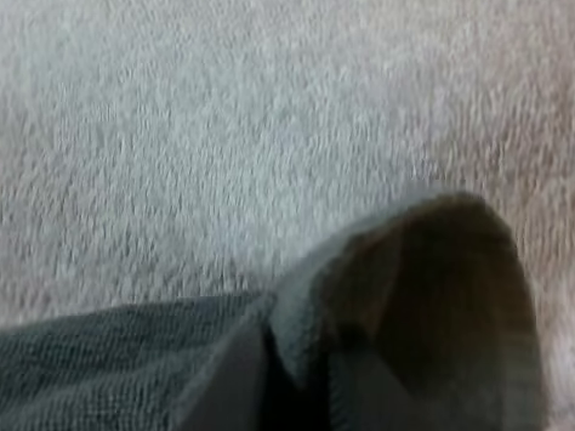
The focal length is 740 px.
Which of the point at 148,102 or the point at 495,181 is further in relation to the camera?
the point at 148,102

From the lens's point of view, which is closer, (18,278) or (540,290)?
(540,290)

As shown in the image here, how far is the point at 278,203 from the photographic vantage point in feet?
1.018

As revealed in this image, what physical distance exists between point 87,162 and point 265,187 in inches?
3.96

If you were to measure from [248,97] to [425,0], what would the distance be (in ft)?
0.274

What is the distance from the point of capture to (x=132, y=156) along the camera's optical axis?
1.138 ft

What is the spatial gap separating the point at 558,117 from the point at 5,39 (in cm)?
27.9

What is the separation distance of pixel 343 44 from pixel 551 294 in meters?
0.124

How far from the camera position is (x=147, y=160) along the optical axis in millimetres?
343

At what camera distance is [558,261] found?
0.259 m

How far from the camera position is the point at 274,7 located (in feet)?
1.033

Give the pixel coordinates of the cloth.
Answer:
(421, 307)

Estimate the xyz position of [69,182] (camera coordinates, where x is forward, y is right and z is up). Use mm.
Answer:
(365, -108, 16)

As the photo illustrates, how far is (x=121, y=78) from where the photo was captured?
13.84 inches

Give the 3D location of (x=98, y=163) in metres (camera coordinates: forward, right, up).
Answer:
(0.356, -0.092, 0.025)

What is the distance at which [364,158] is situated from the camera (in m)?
0.293

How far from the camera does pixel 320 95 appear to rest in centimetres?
30.3
